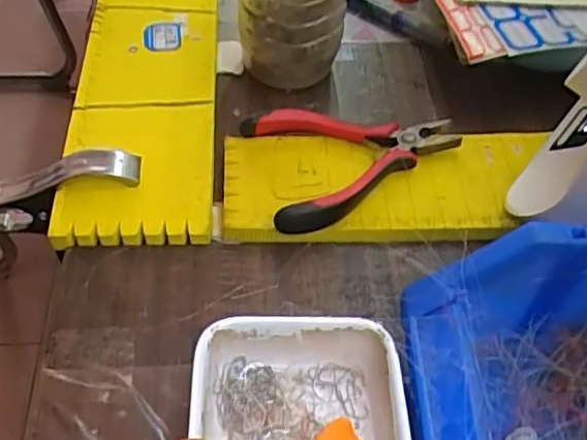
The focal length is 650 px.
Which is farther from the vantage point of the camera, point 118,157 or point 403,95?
point 403,95

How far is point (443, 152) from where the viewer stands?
35.3 cm

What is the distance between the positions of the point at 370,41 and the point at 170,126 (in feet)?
0.512

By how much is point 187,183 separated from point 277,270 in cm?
6.6

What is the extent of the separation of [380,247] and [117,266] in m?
0.131

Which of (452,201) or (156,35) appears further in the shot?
(156,35)

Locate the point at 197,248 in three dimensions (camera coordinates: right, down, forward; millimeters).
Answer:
(-48, 14, 326)

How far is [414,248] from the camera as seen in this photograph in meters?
0.329

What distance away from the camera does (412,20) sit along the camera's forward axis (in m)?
0.433

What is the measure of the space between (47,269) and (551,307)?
1.023 m

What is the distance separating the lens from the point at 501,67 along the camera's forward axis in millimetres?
424

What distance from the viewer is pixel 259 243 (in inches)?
12.98

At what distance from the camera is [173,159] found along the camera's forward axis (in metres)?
0.345

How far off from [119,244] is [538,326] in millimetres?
196

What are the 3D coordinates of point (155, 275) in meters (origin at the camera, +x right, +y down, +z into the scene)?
(-0.067, 0.027, 0.312)

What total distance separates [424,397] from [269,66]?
217 mm

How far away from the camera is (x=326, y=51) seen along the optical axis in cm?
38.0

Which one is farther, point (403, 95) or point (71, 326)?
point (403, 95)

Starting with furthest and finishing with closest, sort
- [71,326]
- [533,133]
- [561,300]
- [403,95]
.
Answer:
[403,95], [533,133], [71,326], [561,300]

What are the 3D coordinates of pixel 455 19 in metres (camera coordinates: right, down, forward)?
(0.096, -0.119, 0.389)

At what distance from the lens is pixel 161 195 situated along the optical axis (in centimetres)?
32.9

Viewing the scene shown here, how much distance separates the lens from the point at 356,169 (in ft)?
1.119

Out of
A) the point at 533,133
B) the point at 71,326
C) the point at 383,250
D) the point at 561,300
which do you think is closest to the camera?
the point at 561,300
